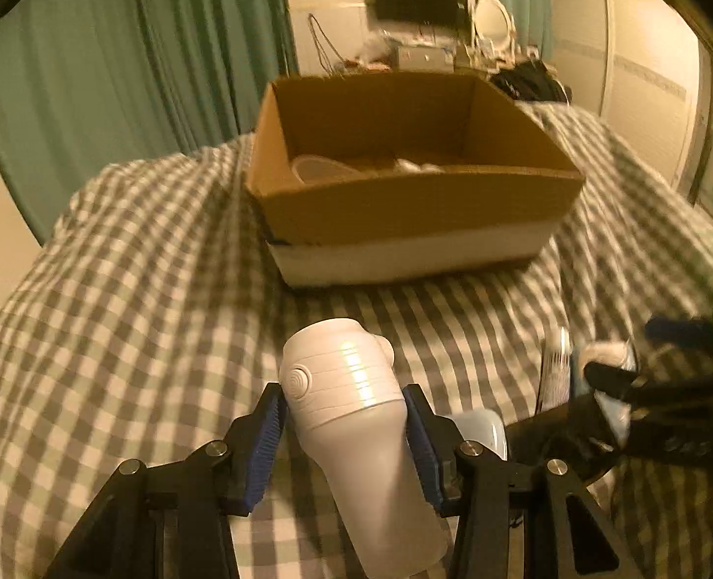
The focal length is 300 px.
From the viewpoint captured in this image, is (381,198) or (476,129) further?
(476,129)

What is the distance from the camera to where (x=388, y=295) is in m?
0.227

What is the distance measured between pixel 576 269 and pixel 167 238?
13.65 inches

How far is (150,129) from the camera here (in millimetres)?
1229

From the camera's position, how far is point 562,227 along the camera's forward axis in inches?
9.91

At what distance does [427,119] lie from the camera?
0.970ft

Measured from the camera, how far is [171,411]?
0.352ft

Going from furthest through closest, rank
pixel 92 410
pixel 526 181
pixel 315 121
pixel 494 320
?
pixel 315 121
pixel 494 320
pixel 526 181
pixel 92 410

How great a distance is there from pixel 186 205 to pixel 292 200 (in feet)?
0.487

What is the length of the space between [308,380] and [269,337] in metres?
0.096

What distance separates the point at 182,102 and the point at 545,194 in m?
2.226

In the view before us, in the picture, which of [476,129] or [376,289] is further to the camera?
[476,129]

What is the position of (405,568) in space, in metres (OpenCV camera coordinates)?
(0.019, 0.098, 0.072)

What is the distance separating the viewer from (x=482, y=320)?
20.9 cm

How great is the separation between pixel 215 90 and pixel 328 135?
6.599 ft

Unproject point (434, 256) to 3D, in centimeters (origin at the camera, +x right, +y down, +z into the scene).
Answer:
(5.2, -2.3, 19.9)

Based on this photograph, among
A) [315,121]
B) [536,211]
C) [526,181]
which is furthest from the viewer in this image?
[315,121]

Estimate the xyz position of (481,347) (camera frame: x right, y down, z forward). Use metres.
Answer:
(0.088, 0.039, 0.195)

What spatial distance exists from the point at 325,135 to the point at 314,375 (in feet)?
0.907

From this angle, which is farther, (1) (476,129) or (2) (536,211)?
(1) (476,129)

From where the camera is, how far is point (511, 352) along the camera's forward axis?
0.192m

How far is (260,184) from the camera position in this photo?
6.12 inches

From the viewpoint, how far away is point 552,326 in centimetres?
20.2
